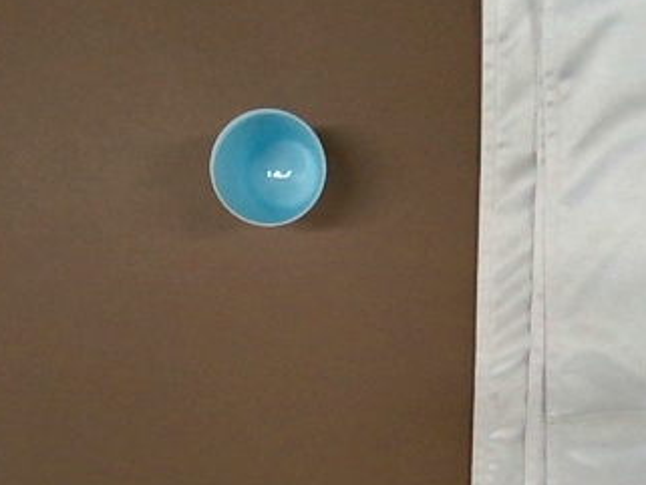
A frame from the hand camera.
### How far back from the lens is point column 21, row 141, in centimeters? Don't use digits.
sixty-two centimetres

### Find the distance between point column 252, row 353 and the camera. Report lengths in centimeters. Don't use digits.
sixty centimetres

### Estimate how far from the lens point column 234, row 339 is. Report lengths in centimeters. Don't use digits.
sixty-one centimetres

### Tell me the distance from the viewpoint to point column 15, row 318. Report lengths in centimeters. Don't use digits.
sixty-two centimetres

